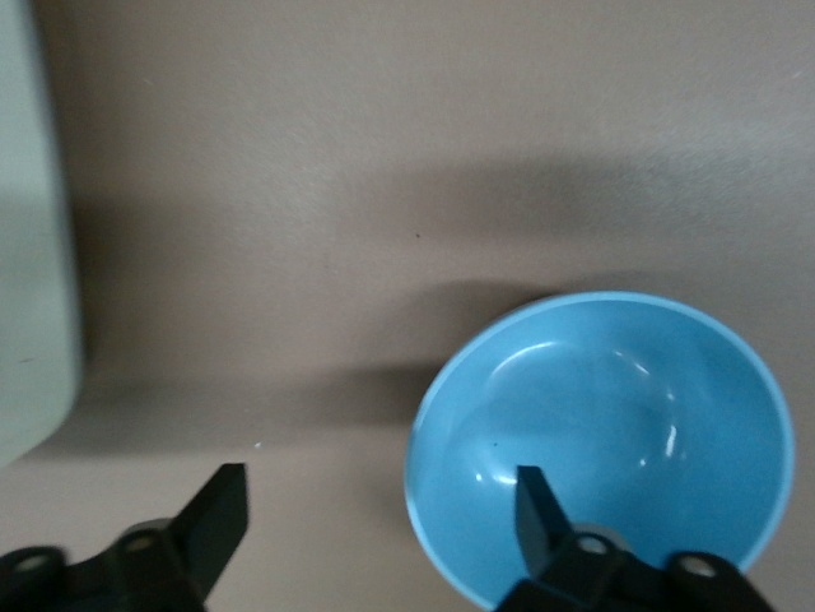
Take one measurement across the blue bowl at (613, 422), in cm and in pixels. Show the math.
Physical size ~ 13.8 cm
Edges: (404, 469), (789, 413)
Size in pixels = sqrt((789 - 404)**2 + (469 - 413)**2) = 389 px
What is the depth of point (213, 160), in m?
0.20
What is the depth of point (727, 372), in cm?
18.4
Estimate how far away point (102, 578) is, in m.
0.10
